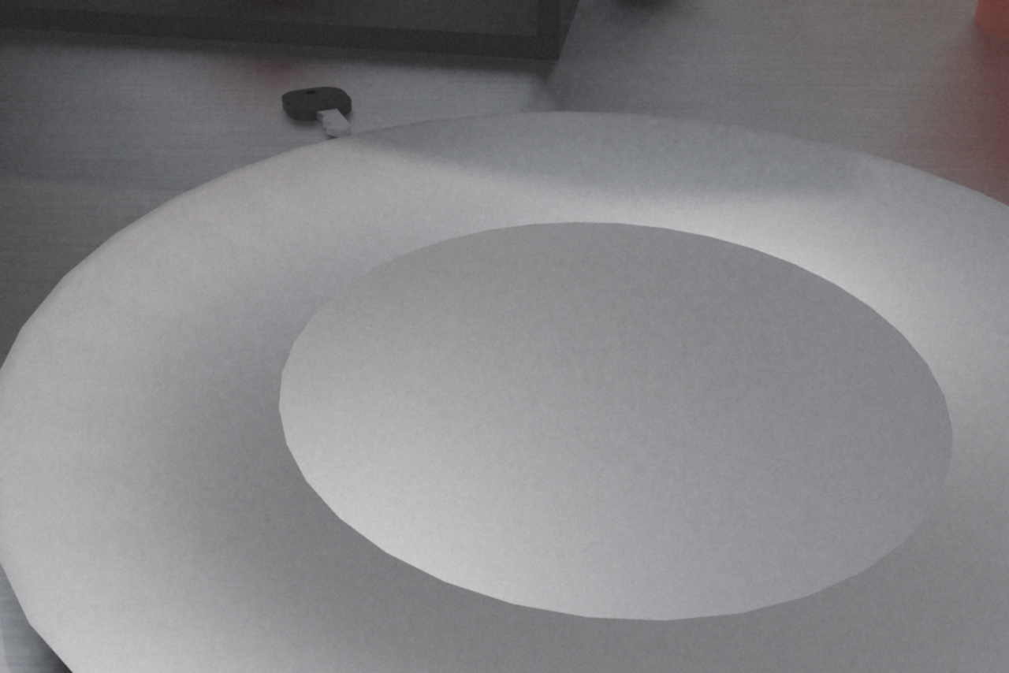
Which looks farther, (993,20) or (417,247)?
(993,20)

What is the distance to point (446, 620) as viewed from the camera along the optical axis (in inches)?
6.22

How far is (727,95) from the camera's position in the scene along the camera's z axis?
0.379 metres

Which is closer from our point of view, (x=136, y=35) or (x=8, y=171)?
(x=8, y=171)

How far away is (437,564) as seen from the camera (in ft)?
0.565

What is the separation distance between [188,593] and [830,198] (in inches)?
7.86

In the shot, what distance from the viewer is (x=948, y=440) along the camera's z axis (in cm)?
20.2

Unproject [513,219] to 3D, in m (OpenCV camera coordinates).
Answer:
(0.002, -0.032, 0.280)

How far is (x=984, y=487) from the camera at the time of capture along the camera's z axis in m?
0.187

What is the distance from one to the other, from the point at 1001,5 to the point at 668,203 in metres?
0.256

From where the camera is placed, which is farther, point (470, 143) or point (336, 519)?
point (470, 143)

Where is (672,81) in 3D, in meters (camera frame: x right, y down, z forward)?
(0.065, -0.099, 0.392)

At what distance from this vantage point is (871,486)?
0.190 m

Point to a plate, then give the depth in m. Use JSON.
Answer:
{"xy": [524, 412], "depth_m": 0.208}

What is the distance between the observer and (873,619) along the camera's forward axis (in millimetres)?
159

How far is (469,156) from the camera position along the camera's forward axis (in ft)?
0.975

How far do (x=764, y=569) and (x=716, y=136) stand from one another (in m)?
0.167

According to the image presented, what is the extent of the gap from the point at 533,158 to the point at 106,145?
14.4 centimetres
